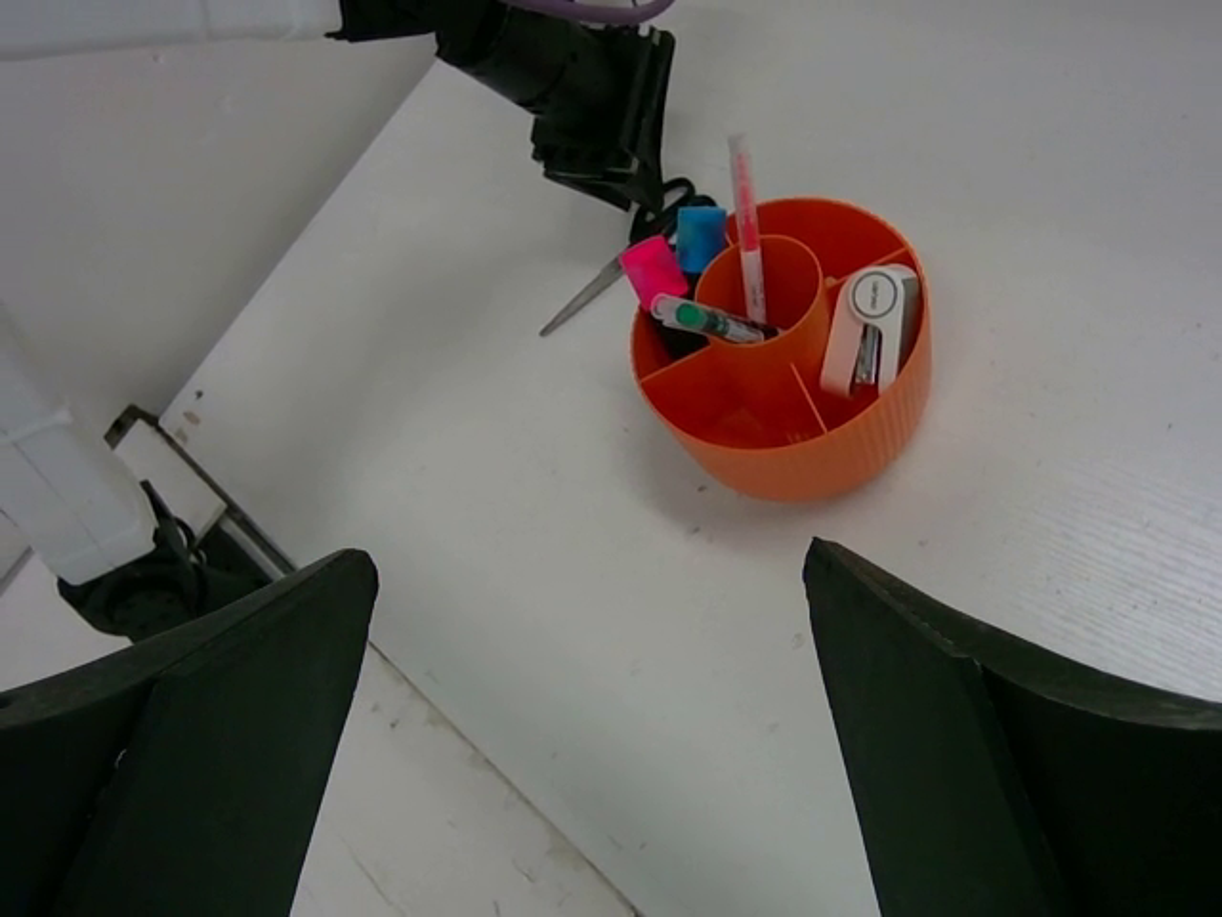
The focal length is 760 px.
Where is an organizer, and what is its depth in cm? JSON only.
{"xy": [749, 409], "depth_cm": 41.2}
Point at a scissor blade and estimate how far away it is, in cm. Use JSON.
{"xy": [604, 276], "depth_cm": 56.0}
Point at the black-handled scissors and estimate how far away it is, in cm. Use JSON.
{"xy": [642, 218], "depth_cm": 54.5}
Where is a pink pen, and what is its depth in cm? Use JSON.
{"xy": [739, 161], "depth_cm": 34.3}
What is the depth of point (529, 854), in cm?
41.6
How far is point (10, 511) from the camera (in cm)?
38.5
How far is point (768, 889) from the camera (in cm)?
36.3
